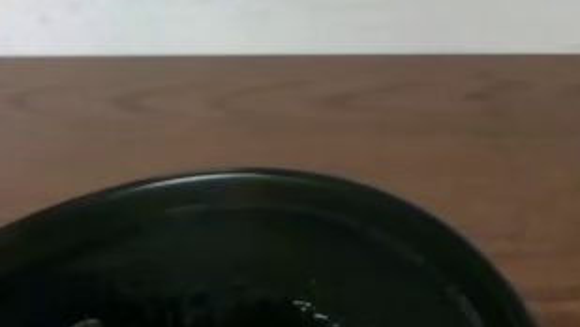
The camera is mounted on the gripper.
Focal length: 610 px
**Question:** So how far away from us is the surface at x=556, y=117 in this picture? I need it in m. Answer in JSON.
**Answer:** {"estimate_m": 0.469}

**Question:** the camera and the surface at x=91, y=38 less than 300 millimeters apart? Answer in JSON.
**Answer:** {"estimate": false}

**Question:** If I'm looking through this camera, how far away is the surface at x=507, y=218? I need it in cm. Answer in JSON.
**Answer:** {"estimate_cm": 37.3}

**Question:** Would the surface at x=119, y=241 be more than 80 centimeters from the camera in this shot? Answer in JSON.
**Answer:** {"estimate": false}

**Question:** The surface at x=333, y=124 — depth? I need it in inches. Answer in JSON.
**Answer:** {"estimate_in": 20.0}

